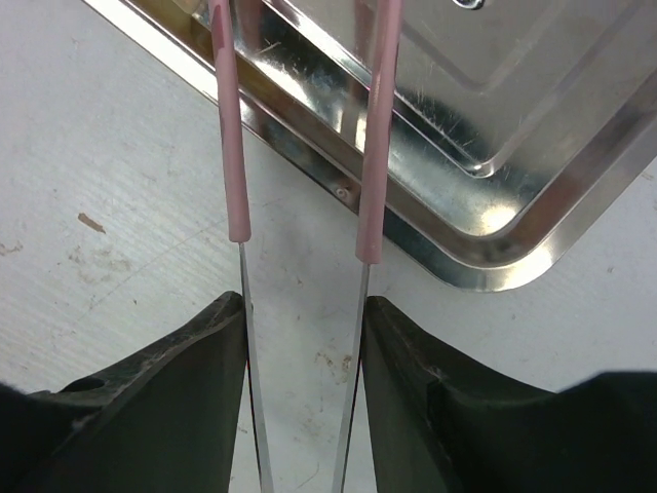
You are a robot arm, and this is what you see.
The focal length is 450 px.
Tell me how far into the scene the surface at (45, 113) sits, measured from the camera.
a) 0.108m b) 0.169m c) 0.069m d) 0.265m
b) 0.169m
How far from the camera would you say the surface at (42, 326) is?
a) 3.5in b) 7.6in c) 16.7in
b) 7.6in
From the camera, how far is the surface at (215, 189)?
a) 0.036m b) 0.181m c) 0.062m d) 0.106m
b) 0.181m
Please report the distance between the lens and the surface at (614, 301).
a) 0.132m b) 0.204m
b) 0.204m
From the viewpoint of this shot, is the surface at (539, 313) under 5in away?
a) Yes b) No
b) No
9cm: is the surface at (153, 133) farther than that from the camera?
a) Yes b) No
a) Yes
